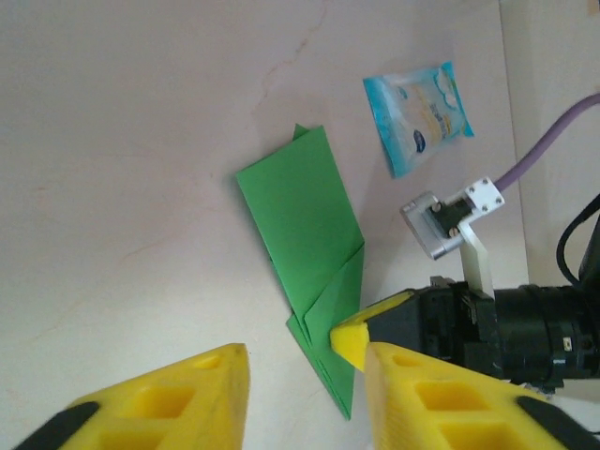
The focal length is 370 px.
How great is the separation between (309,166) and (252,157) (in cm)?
5.0

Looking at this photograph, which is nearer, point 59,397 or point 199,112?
point 59,397

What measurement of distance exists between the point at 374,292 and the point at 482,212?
4.64 inches

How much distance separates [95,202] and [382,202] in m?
0.232

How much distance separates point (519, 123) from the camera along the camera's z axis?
27.11 inches

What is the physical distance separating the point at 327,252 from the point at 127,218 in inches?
5.60

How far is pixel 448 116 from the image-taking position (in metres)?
0.395

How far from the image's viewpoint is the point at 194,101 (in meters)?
0.205

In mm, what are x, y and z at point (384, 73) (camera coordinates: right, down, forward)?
(81, -144, 351)

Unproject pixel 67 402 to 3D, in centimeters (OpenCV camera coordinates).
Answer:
(-9.7, 7.4, 15.2)

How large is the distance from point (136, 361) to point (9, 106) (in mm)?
121

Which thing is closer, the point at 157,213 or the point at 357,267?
the point at 157,213

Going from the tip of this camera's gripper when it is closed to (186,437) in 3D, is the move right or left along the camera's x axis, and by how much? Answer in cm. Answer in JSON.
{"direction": "left", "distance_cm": 1.9}

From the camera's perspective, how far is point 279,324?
23.5 centimetres

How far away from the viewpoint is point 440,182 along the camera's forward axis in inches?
16.33

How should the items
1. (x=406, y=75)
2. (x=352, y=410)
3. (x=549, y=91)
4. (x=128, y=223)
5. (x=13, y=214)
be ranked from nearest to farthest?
(x=13, y=214), (x=128, y=223), (x=352, y=410), (x=406, y=75), (x=549, y=91)

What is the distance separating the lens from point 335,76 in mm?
297

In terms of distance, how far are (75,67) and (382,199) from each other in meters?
0.245

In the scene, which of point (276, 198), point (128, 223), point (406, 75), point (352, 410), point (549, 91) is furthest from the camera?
point (549, 91)

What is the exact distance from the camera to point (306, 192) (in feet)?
0.856

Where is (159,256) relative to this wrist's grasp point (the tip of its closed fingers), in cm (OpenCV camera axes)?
(-7.2, -1.9, 9.1)

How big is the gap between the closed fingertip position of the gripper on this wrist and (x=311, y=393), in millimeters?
175

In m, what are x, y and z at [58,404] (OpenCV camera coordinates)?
(-0.099, 0.074, 0.150)

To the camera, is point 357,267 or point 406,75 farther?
point 406,75

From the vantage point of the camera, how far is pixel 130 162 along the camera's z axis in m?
0.178

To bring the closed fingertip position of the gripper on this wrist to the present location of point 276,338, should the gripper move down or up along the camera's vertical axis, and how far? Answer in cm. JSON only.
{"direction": "down", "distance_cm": 3.7}

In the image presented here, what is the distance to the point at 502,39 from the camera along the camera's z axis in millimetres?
636
